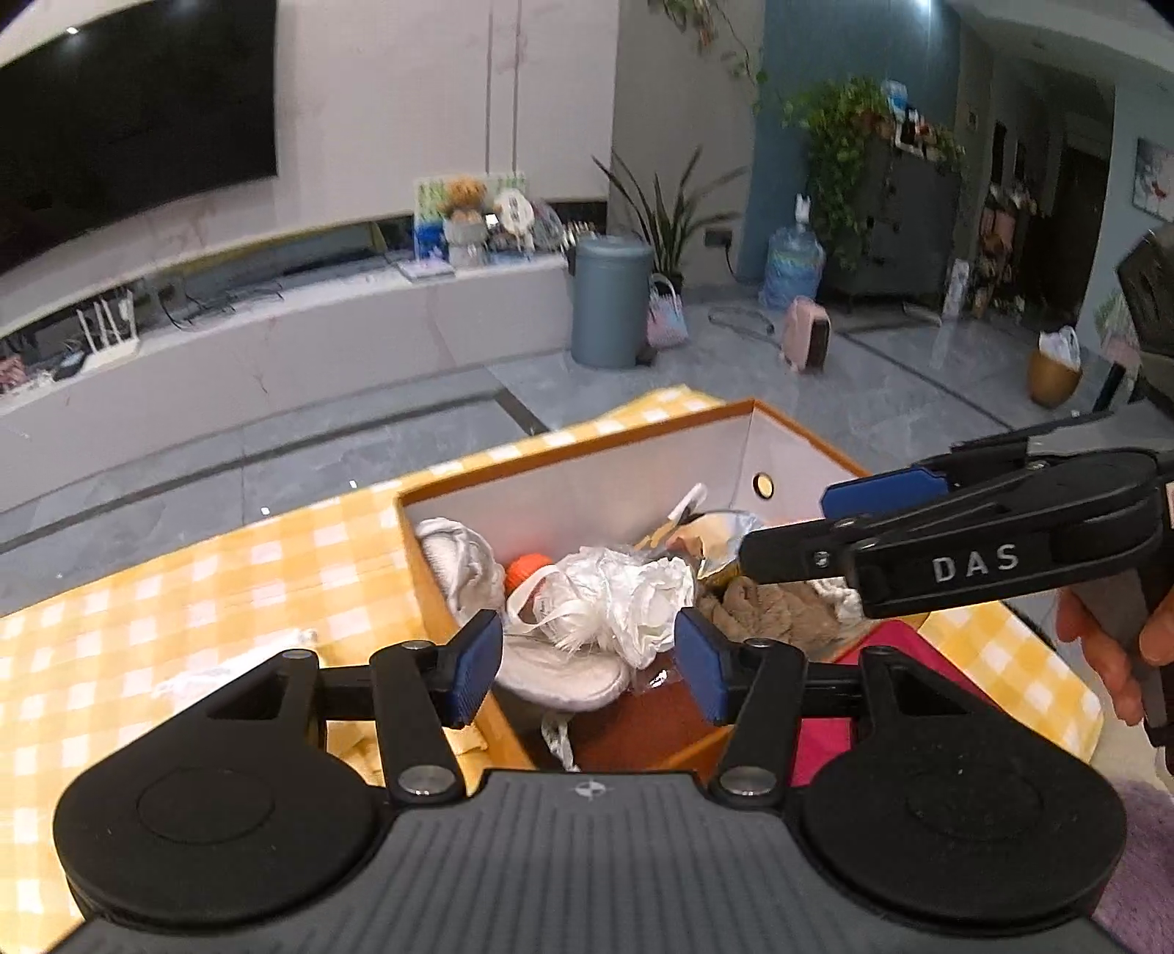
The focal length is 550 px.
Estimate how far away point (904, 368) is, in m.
1.891
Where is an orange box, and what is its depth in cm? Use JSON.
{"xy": [588, 470], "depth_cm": 36.7}
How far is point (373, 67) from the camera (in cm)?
115.1
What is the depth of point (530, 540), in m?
0.373
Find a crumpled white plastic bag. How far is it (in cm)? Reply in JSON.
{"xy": [623, 594], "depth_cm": 28.2}
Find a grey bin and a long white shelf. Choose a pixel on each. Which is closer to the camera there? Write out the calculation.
Grey bin: at (611, 300), depth ~ 154.4 cm
Long white shelf: at (294, 330), depth ~ 130.4 cm
Comparison: 130.4 < 154.4
Closer: long white shelf
